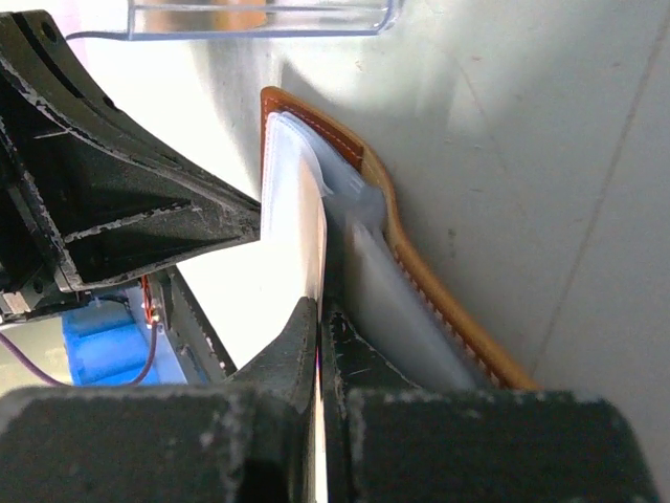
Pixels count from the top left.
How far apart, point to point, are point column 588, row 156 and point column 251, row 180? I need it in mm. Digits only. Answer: 157
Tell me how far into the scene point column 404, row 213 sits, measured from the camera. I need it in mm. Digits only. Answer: 125
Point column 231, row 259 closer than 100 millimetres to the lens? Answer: no
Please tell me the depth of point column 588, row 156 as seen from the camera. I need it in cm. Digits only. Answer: 8
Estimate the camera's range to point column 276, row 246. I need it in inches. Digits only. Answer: 7
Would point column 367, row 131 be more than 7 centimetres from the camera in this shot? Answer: yes
